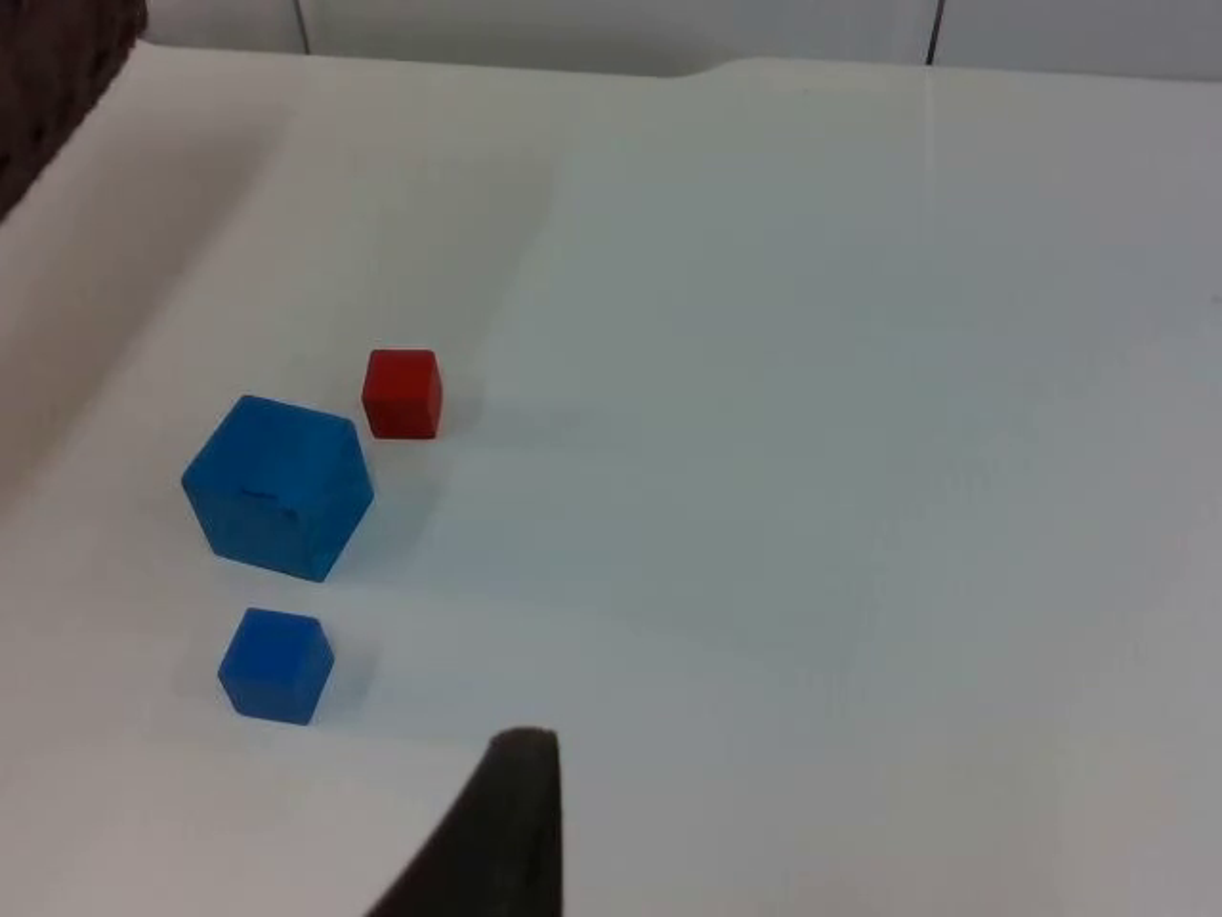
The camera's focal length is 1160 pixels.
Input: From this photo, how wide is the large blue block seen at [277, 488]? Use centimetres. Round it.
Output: About 8 centimetres, judging by the image.
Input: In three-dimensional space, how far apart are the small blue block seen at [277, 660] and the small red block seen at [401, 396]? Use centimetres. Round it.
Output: Looks like 14 centimetres.
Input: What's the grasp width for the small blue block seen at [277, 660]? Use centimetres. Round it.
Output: It's about 4 centimetres across.
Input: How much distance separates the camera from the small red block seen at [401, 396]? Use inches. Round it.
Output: Somewhere near 20 inches.
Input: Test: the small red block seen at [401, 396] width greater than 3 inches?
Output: no
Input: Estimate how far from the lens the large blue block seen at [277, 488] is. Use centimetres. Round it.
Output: Somewhere near 45 centimetres.
